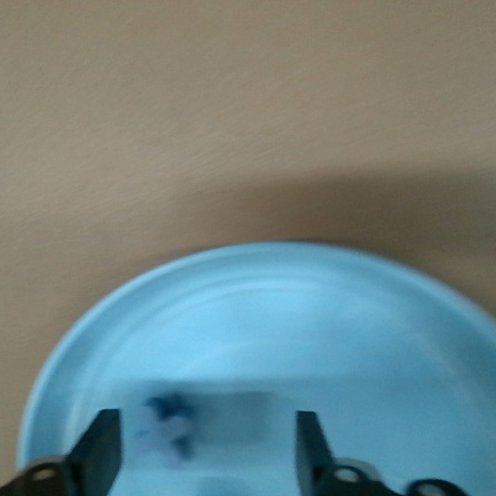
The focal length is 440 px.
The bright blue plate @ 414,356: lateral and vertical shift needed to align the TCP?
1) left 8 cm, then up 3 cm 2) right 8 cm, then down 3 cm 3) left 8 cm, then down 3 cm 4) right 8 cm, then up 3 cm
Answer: 4) right 8 cm, then up 3 cm
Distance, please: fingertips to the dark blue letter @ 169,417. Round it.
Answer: 2 cm
